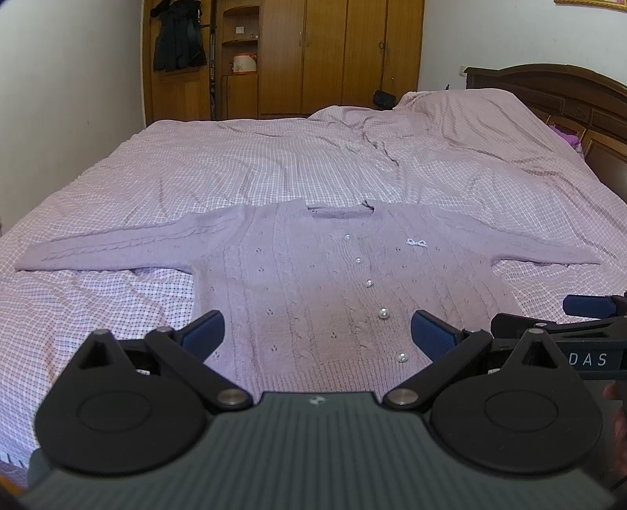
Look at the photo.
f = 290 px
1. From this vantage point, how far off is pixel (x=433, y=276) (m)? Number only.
0.414
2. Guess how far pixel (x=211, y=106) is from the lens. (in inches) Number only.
107.3
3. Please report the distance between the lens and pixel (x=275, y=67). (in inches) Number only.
98.8
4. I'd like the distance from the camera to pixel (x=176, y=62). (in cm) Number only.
241.5
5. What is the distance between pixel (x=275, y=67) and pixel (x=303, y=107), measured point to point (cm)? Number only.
51.5
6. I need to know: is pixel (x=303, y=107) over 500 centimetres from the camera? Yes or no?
No.
